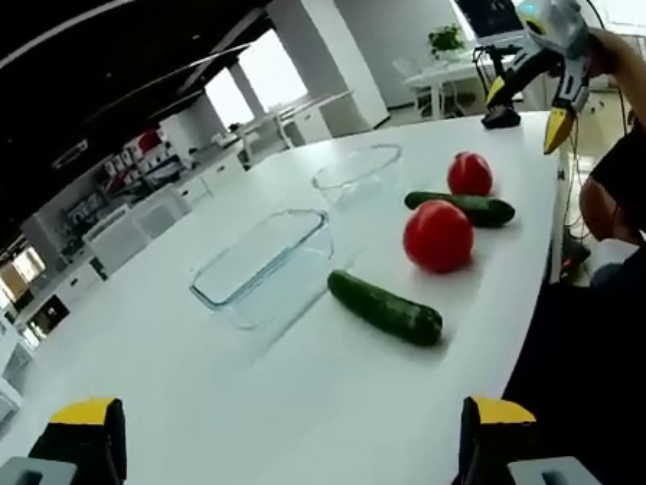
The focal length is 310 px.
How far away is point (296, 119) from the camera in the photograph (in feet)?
9.663

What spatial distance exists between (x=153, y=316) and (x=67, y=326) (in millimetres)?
581

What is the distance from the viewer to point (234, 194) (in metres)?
1.043

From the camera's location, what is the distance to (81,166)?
4791 mm

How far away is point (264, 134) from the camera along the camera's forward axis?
2821 millimetres

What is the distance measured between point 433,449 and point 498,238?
0.772 ft

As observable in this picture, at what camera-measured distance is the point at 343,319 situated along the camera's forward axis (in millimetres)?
308

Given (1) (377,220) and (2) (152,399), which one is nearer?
(2) (152,399)

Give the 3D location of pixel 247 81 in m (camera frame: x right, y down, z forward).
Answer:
(-1.378, -3.108, 5.155)

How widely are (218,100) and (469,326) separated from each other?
6135mm

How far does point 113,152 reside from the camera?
5.155 meters

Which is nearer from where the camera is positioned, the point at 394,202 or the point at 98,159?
the point at 394,202

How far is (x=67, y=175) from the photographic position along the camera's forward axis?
4614mm

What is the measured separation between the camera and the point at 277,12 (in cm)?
345.4

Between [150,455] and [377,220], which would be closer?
[150,455]

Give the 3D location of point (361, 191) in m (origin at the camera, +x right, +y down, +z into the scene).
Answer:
(0.062, -0.082, 0.486)

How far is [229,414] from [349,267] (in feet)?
0.730

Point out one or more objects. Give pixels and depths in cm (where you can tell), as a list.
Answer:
- rectangular glass container (260,263)
- round glass bowl (356,169)
- white table (253,436): 22.1 cm
